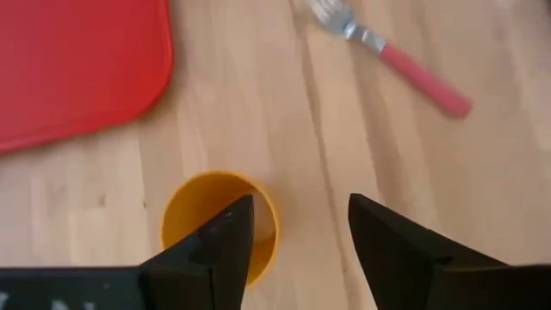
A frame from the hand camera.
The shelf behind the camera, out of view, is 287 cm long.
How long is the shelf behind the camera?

287 cm

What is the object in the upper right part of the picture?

A fork with a handle

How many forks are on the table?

There is one fork on the table.

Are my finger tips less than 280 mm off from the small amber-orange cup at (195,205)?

Yes

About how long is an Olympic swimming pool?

50 metres

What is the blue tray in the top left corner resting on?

The tray is red, and it's on a wooden surface.

